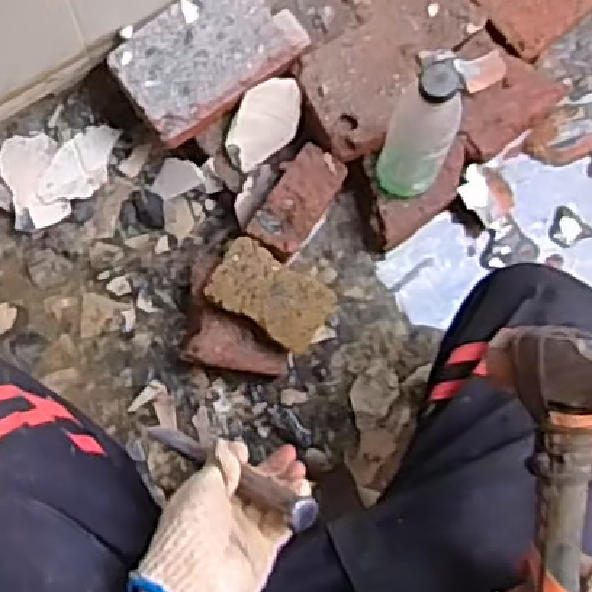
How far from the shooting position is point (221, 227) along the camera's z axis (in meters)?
0.867

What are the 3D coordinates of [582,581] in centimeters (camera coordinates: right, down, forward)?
(15.9, 16.0, 50.5)

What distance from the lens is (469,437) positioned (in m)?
0.619

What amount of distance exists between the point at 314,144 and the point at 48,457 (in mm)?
393

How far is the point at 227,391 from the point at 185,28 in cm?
35.2

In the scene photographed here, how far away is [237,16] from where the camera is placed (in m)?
0.803

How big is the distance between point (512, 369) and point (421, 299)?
362 millimetres

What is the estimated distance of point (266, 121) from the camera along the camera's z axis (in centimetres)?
82.9

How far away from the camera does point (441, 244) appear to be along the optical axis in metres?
0.893

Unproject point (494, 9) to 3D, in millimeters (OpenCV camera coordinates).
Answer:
(196, -288, 878)

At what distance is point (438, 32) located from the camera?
878 millimetres

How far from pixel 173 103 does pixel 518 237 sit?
1.216 feet

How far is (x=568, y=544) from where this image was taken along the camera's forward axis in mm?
498

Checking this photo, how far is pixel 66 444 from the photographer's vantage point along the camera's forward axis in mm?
616

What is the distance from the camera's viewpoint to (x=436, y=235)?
0.902 metres

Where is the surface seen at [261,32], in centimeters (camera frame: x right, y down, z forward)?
(-3.3, -24.9, 80.5)
